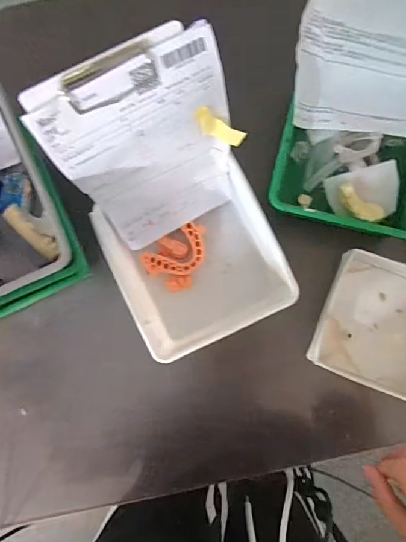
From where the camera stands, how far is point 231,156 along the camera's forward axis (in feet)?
1.334

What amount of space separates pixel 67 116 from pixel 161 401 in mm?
374

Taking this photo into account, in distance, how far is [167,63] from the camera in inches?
11.71

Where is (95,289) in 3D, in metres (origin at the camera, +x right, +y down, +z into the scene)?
(-0.132, 0.023, 0.504)

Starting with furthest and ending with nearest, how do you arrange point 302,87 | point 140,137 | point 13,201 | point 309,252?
1. point 309,252
2. point 302,87
3. point 13,201
4. point 140,137

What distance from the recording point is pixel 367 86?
42.6cm

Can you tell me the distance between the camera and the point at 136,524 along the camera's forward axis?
487mm

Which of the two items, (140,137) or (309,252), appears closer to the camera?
(140,137)

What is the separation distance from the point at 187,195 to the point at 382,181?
20.6 cm

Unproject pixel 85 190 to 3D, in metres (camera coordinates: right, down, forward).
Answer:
(-0.106, -0.072, 0.368)

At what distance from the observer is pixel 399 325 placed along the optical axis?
0.452m

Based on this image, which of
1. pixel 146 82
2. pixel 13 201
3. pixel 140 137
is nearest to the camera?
pixel 146 82

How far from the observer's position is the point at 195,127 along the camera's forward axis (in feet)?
1.186

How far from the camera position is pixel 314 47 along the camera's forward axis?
0.398 metres

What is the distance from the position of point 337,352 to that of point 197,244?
192 mm

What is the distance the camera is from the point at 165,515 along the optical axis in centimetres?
50.1

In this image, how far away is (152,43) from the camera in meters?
0.286

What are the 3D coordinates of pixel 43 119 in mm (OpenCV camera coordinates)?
(-116, -109, 296)

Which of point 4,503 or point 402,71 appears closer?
point 402,71

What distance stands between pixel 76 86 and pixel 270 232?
8.43 inches

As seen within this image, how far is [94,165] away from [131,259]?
13.0cm

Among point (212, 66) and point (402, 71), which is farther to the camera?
point (402, 71)

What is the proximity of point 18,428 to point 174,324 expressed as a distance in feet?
0.739
